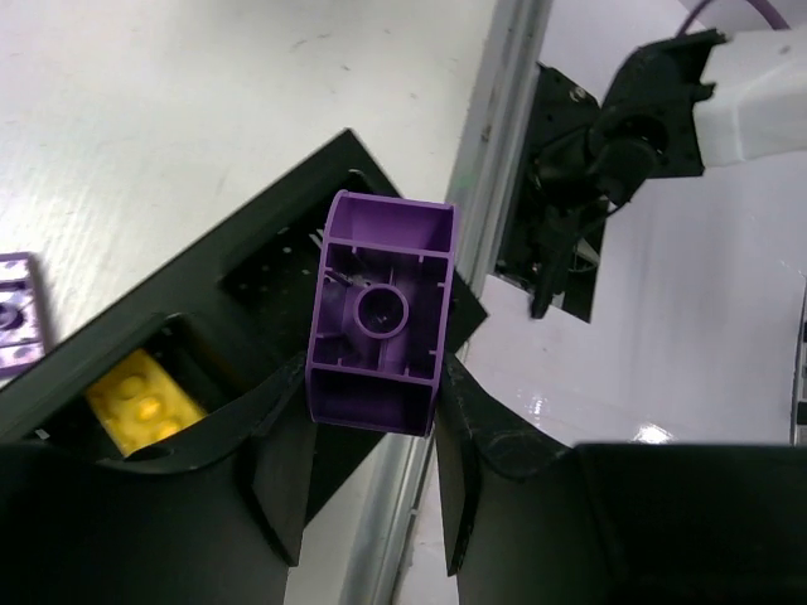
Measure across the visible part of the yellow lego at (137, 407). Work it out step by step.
True span: about 3.4 cm
Edges: (106, 430), (173, 381)
Apparent span = sqrt((173 - 106)^2 + (430 - 381)^2) = 83 px
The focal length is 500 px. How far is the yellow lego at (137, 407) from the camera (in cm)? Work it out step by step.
Distance from the camera = focal length * true span / apparent span = 500 * 3.4 / 83 = 20.5 cm
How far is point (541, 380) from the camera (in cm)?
41.4
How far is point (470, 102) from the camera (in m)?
0.41
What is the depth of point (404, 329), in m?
0.13
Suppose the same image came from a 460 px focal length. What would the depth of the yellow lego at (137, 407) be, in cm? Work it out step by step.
Distance from the camera = focal length * true span / apparent span = 460 * 3.4 / 83 = 18.8 cm
